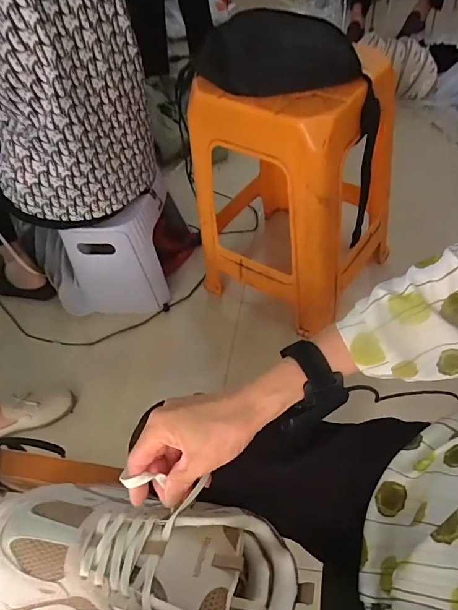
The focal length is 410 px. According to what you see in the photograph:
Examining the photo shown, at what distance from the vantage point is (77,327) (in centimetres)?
107.1

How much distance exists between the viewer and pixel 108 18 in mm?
785

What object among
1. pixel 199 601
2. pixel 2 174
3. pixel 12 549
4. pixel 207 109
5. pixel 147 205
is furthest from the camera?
pixel 147 205

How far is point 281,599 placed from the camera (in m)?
0.311

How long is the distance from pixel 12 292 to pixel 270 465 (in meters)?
1.038

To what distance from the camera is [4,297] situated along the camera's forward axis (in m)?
1.167

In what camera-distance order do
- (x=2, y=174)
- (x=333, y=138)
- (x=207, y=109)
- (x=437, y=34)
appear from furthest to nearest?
(x=437, y=34)
(x=2, y=174)
(x=207, y=109)
(x=333, y=138)

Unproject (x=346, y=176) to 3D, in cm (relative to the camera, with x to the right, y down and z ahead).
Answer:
(30.0, -30.9, 104.9)

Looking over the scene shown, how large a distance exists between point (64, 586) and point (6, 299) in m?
0.993

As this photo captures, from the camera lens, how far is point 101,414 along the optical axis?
3.025 feet

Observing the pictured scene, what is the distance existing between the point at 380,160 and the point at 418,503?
2.427ft

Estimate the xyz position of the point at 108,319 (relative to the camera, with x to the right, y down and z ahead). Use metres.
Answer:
(-0.300, 0.050, 1.098)

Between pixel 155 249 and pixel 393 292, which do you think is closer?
pixel 393 292

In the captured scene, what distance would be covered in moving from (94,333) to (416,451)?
872mm

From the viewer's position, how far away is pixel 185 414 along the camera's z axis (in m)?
0.321

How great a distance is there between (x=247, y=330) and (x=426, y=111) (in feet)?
3.589

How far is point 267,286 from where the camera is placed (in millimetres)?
950

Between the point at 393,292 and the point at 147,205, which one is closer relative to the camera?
the point at 393,292

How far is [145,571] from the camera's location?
308 millimetres

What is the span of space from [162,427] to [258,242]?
0.957 m

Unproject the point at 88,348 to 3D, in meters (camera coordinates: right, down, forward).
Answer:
(-0.335, 0.118, 1.038)

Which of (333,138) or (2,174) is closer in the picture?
(333,138)

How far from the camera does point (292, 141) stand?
681mm
